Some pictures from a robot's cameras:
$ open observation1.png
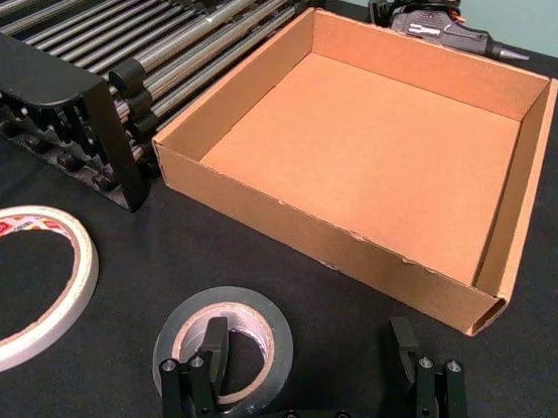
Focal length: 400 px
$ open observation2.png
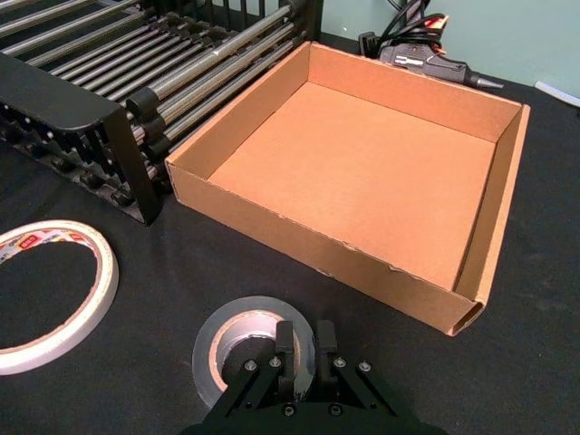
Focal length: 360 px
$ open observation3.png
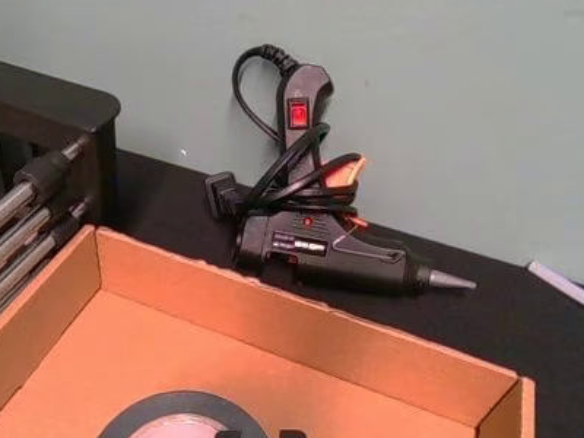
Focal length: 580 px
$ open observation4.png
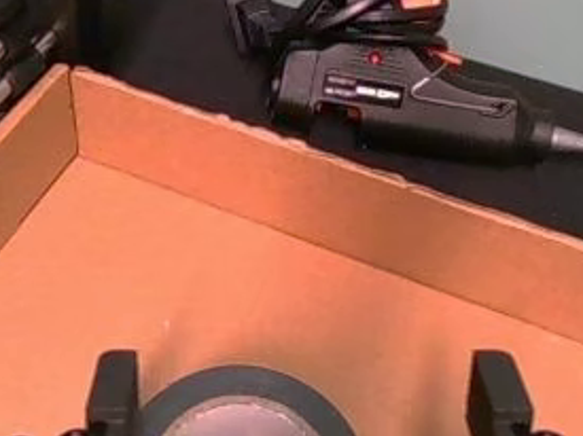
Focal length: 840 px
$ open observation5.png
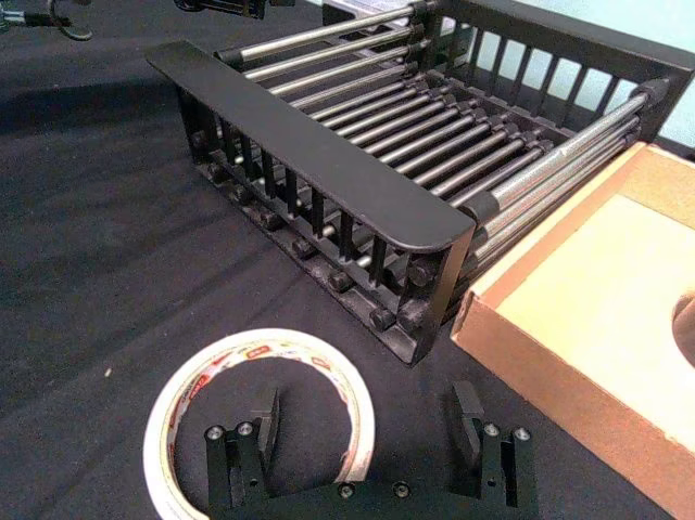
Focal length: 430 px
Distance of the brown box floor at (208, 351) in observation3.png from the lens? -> 263 millimeters
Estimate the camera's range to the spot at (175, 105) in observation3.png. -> 354 millimeters
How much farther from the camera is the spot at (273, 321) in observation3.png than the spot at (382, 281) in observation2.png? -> 57 millimeters
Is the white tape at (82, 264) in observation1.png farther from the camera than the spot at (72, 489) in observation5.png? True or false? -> True
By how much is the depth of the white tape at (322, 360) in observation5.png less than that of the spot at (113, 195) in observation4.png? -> 83 millimeters
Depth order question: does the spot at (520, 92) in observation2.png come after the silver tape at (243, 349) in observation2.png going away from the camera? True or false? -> True
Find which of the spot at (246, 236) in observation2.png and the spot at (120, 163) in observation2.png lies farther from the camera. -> The spot at (246, 236) in observation2.png
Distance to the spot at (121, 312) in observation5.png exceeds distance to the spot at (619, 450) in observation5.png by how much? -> 53 millimeters
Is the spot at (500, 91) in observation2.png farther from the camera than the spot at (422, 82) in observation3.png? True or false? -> True
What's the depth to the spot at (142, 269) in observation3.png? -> 263 millimeters
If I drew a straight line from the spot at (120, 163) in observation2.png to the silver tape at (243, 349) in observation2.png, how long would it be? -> 122 millimeters
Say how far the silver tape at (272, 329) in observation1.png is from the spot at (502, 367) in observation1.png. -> 114 millimeters
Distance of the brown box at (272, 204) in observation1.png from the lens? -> 208 millimeters
